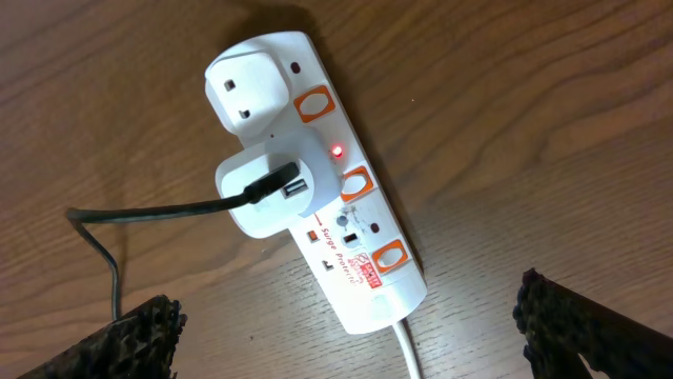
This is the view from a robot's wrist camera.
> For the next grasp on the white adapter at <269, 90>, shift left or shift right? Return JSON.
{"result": "left"}
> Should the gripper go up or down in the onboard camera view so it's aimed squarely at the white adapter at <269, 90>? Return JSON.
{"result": "up"}
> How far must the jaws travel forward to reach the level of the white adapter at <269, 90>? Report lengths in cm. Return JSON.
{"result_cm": 13.1}
